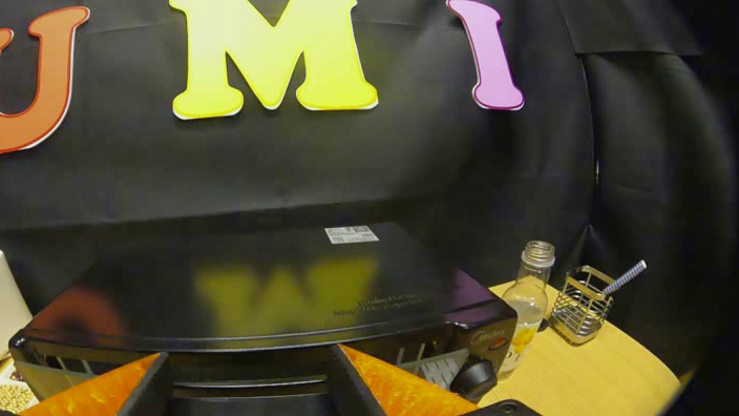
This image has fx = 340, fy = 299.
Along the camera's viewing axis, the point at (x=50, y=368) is 10.7 cm out.
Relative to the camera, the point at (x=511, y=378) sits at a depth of 34.5 cm.
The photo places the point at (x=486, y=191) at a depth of 68.3 cm.
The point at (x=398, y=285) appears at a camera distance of 22.8 cm.
